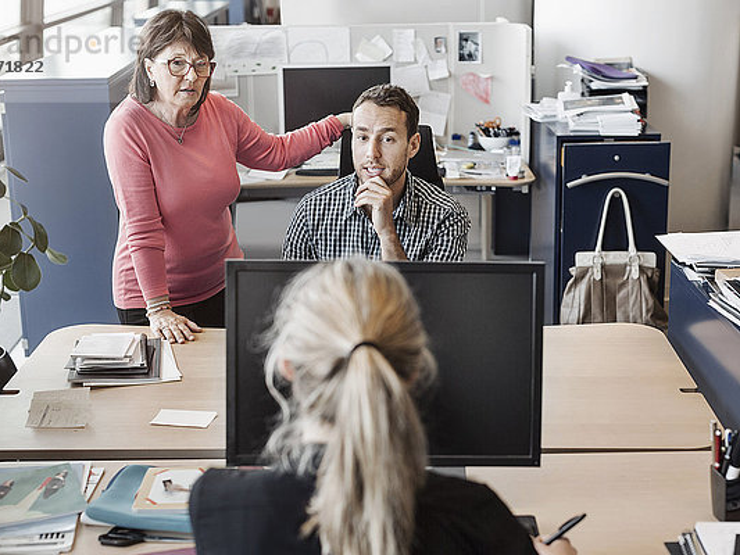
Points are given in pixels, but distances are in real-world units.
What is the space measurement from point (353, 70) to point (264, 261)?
2.88 m

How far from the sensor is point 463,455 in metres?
1.67

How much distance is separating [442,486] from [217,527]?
0.93 feet

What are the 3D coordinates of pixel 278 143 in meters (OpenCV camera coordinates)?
(-0.28, -0.40, 3.03)

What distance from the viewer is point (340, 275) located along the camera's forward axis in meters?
1.18

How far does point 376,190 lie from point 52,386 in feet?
2.95

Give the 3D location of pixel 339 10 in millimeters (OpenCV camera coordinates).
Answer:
(-157, -1371, 5178)

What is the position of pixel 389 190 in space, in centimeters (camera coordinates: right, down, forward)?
(5, -22, 251)

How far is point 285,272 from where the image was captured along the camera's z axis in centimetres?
164

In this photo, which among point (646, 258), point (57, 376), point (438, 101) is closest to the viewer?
point (57, 376)

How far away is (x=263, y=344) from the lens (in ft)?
5.39

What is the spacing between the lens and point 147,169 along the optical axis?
256 centimetres

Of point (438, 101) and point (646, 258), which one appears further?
point (438, 101)

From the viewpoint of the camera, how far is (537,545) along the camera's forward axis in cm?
150

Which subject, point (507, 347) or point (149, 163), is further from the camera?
point (149, 163)

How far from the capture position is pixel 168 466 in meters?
1.87

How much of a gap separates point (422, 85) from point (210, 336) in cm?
248

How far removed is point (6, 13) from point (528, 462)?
14.2 ft

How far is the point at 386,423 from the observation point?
3.60 ft

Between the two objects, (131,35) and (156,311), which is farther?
(131,35)

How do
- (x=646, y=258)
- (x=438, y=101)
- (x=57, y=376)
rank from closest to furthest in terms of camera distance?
(x=57, y=376) → (x=646, y=258) → (x=438, y=101)

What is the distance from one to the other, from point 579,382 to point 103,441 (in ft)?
3.38

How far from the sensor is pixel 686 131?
15.0 feet
